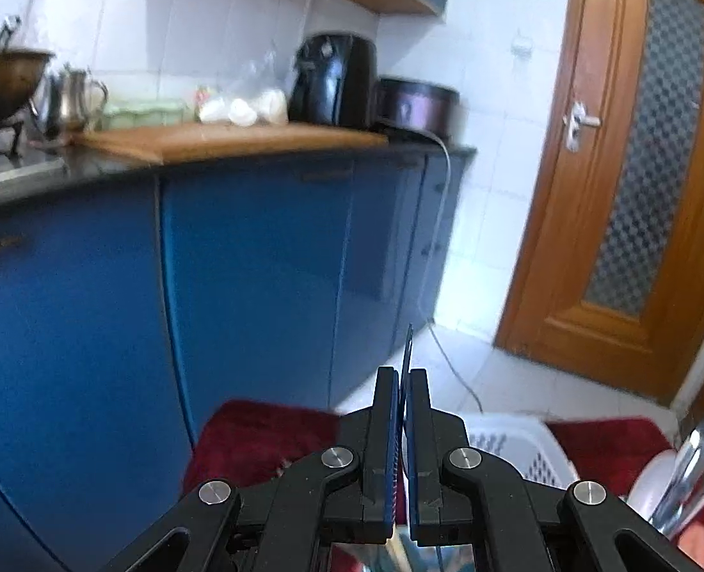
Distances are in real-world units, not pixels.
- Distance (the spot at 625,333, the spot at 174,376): 1.50 meters
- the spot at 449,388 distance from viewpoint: 1.35 meters
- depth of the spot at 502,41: 1.22 meters
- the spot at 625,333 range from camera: 1.26 meters
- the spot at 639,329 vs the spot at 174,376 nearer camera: the spot at 174,376
